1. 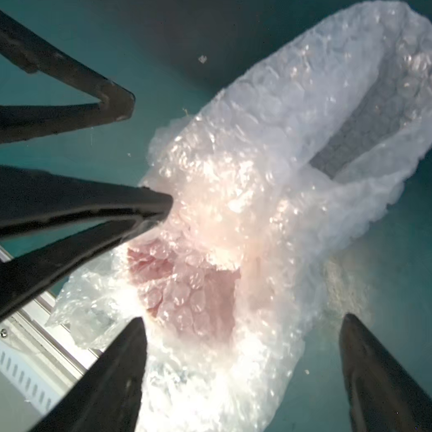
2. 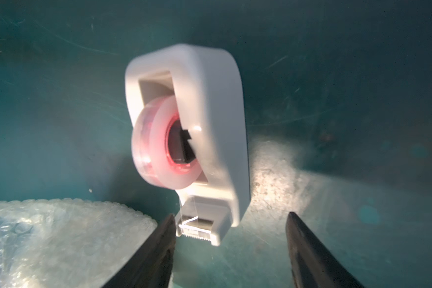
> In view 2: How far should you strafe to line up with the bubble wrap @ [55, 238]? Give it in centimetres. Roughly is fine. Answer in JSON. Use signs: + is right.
{"right_cm": -16}
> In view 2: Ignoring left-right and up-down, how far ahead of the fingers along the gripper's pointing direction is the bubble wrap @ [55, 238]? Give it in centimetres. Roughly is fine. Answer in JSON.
{"estimate_cm": 3}
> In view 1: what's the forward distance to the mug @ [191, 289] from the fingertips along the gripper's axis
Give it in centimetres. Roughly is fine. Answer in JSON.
{"estimate_cm": 4}
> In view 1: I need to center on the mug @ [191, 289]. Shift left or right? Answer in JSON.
{"estimate": "left"}
